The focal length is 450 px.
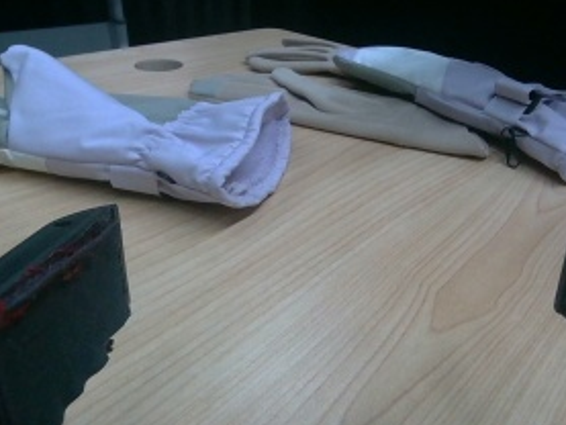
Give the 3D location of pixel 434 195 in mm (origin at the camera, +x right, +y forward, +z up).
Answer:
(91, 262, 10)

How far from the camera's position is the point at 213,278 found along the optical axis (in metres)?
0.195

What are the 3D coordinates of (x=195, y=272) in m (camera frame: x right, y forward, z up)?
(-0.038, 0.197, -0.027)

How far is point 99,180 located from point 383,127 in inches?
7.72

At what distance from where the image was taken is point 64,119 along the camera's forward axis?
0.806 feet

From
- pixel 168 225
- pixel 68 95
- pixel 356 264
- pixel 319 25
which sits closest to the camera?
pixel 356 264

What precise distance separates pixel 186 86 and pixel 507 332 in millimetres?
342

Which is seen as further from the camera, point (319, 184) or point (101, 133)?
point (319, 184)

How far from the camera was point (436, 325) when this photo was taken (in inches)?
6.91

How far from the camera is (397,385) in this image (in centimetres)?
15.2

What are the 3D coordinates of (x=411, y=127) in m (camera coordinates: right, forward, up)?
(0.095, 0.324, 0.063)

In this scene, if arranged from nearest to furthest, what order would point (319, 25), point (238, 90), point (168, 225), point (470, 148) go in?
point (168, 225), point (470, 148), point (238, 90), point (319, 25)

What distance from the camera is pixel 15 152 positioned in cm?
25.0

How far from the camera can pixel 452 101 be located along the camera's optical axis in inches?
12.86

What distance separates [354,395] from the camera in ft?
0.487

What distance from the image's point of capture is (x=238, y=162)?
0.720ft

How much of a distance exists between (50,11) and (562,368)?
1015 millimetres

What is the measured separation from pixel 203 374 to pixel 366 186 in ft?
0.514

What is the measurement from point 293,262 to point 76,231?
0.454 ft

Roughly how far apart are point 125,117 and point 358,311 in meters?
0.163

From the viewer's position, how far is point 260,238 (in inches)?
8.71

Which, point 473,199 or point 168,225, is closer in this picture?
point 168,225

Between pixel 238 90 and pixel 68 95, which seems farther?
pixel 238 90
